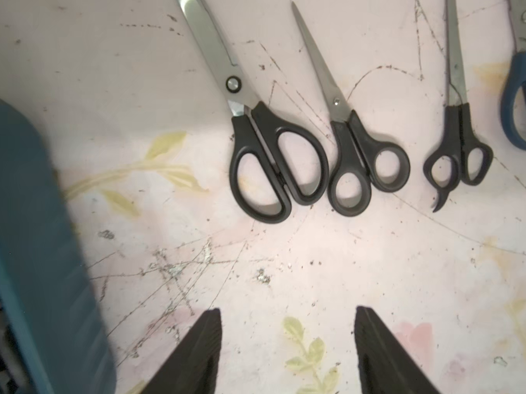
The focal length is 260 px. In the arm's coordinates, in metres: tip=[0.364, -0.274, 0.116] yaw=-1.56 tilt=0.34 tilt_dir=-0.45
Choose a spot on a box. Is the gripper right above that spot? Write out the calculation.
Box: pixel (1, 232)
Going straight down, the gripper lands at: (268, 229)
Error right in the image ≈ -0.119 m
Error up in the image ≈ 0.026 m
Image right, in the arm's axes = (cos(yaw), sin(yaw)) = (cos(-1.56), sin(-1.56)) = (0.011, -1.000)
Image up, in the arm's axes = (-sin(yaw), cos(yaw)) = (1.000, 0.011)
Move = error right * image right + error up * image up = -0.119 * (0.011, -1.000) + 0.026 * (1.000, 0.011) = (0.025, 0.119) m
Goal = tip + move = (0.364, -0.274) + (0.025, 0.119) = (0.389, -0.155) m
Distance to move = sqrt(0.025^2 + 0.119^2) = 0.122 m
Lined up (within 0.02 m)? 0.122 >= 0.02, so no
